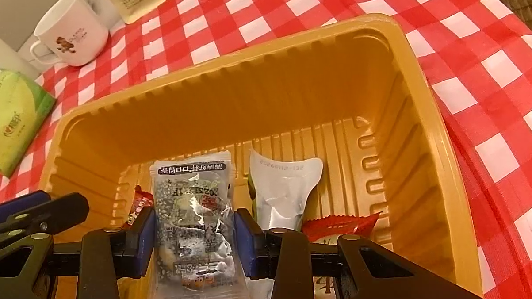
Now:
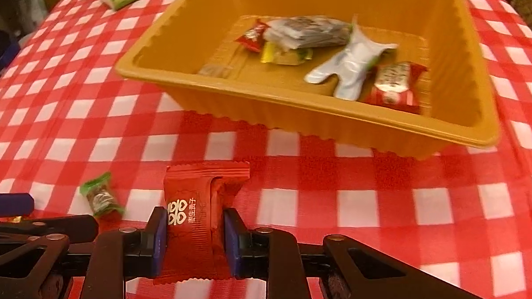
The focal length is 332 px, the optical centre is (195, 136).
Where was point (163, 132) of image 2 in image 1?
out of view
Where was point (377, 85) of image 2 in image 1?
hidden
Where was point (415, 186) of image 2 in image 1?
out of view
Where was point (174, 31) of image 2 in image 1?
hidden
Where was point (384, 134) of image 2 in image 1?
out of view
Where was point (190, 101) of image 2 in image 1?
out of view
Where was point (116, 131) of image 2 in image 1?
out of view
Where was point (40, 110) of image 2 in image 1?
out of view
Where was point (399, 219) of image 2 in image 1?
out of view
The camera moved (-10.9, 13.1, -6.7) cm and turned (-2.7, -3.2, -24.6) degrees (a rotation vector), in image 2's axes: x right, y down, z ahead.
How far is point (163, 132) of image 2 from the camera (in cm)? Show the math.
Same point in image 1: out of view, so can't triangulate
Depth by eye ≈ 29.1 cm
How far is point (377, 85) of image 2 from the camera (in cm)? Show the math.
Same point in image 1: hidden, so can't triangulate
Depth by eye ≈ 22.2 cm
